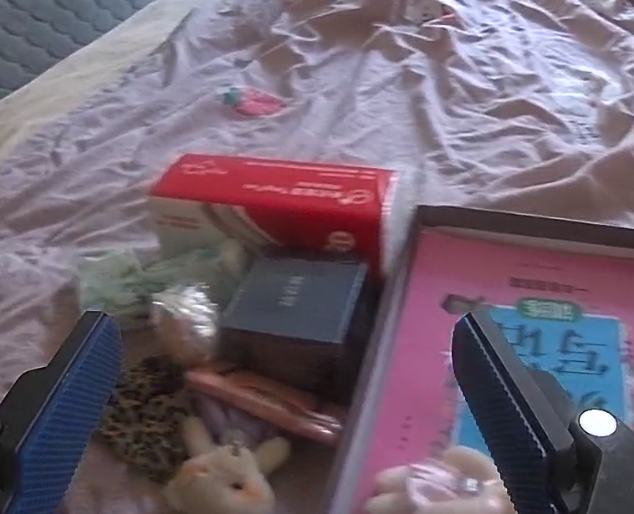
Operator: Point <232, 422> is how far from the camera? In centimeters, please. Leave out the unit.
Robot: 29.2
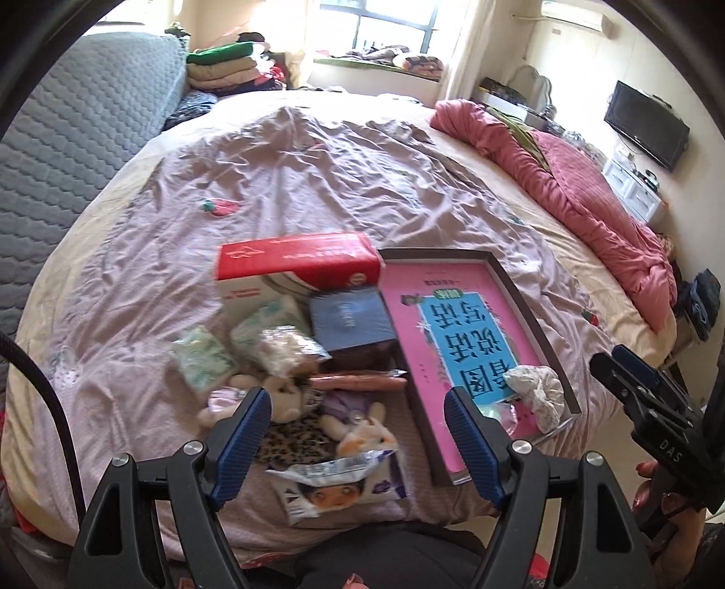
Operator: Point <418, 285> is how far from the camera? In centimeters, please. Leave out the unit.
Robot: 38.6
